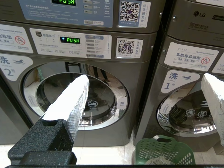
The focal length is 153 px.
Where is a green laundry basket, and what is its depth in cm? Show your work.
Pixel: (164, 149)
Edges: (135, 149), (191, 149)
Size in the image = 191 - 135 = 56 px
Physical size ≈ 38.5 cm
Depth = focal length × physical size / size in the image = 153 × 38.5 / 56 = 105.2 cm
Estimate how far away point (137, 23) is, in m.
0.540
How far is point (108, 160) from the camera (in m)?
1.187
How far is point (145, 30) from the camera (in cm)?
56.4
